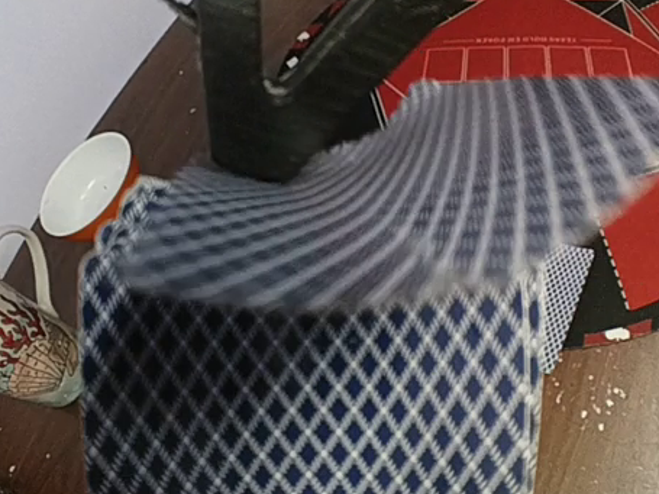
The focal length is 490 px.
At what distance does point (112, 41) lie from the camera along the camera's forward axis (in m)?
0.563

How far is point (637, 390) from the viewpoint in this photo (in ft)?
0.793

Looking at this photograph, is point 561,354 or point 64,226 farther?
point 64,226

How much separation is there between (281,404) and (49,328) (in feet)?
1.180

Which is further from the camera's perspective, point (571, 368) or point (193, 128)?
point (193, 128)

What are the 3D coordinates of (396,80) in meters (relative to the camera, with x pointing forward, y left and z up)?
(0.415, -0.060, 0.148)

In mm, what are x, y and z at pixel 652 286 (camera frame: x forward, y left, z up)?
(263, -205, -27)

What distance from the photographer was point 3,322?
0.956ft

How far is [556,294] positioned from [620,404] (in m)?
0.080

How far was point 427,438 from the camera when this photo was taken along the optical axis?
5.7 cm

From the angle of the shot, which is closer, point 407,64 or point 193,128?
point 407,64

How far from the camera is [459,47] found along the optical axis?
0.413 meters

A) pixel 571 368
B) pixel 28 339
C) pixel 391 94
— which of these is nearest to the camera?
pixel 571 368

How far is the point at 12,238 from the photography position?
0.495m

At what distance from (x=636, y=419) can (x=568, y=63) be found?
28.8 centimetres

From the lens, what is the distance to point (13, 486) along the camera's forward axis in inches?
13.62

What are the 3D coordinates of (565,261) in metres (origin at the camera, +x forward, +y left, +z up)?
(0.290, -0.152, -0.010)

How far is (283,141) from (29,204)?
56.3cm

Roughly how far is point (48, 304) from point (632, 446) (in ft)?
1.438

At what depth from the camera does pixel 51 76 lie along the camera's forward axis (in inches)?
19.65

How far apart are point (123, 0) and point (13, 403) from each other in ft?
1.695

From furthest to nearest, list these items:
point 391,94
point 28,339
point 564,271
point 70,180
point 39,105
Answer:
point 39,105 → point 70,180 → point 391,94 → point 28,339 → point 564,271

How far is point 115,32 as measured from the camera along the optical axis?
1.844 feet
